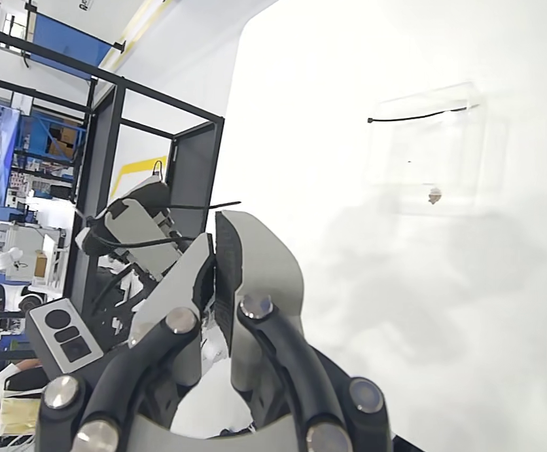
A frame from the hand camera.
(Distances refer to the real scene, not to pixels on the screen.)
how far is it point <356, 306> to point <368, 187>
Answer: Around 14.1 cm, point to point.
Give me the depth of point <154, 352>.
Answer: The camera is 7.3 cm from point <154, 352>.
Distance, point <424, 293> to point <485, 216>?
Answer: The distance is about 9.2 cm.
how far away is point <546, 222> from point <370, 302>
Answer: Approximately 17.7 cm.
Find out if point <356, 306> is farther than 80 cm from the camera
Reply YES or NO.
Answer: NO.
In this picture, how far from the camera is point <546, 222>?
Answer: 28.0 cm, roughly.
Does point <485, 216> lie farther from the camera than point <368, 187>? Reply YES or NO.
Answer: NO.
